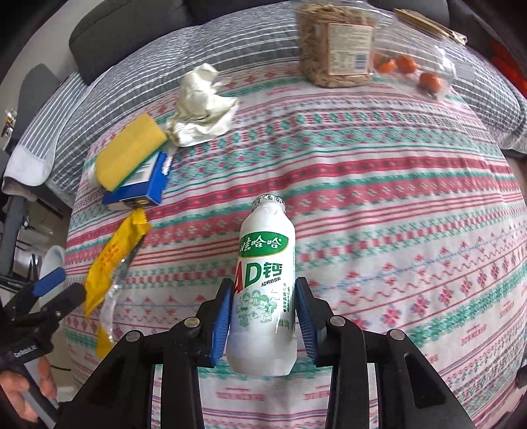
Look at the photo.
will need to grip the white drink bottle, how wide is it
It's about 3 centimeters across.

Identify whichever of the patterned tabletop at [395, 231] and the white drink bottle lies farther from the camera.
The patterned tabletop is deeper.

